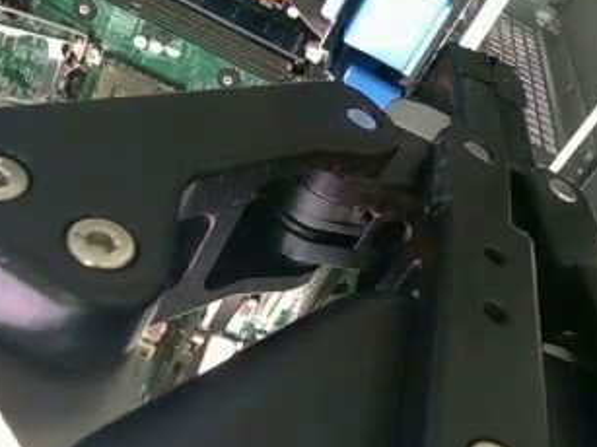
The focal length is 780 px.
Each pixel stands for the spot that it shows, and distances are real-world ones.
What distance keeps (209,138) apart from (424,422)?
4.4 cm

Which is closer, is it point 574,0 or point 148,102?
point 148,102

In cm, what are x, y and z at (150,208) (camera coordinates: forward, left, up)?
(7.9, 1.4, 0.2)

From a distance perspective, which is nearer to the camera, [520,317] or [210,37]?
[520,317]

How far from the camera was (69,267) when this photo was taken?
7.0 cm

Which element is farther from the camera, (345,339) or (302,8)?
(302,8)

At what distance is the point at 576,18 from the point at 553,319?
252 millimetres

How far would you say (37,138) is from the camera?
8.1cm

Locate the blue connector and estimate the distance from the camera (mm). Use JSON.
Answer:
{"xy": [393, 22], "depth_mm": 209}

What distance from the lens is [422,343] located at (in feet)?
0.253

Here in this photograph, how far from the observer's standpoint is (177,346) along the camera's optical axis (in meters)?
0.459

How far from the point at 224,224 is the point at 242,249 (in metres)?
0.010

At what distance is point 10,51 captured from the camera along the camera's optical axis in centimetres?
40.4

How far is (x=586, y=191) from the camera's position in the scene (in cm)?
21.1

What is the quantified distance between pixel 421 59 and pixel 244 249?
0.411ft

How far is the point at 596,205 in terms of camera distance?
213 millimetres

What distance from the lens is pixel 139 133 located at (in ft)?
0.291

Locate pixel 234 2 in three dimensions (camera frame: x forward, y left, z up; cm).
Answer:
(34.9, 2.9, 10.0)
